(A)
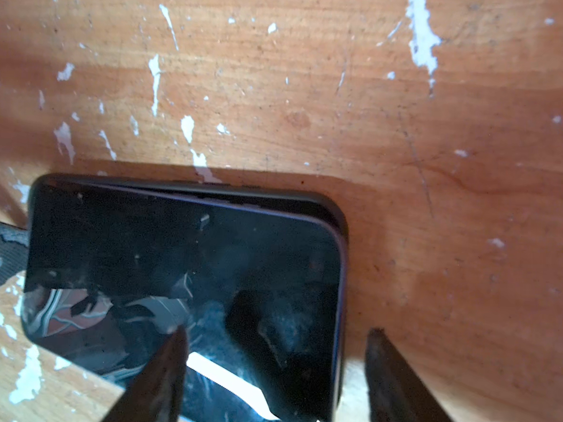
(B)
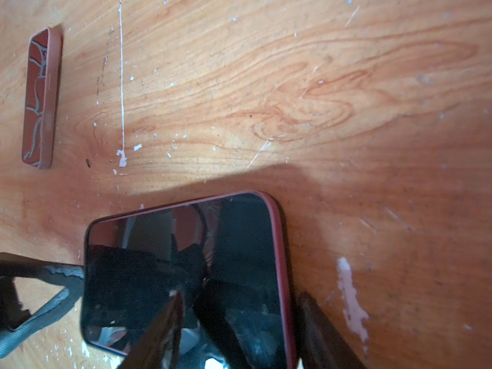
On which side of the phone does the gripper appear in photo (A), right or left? right
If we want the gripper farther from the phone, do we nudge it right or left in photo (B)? right
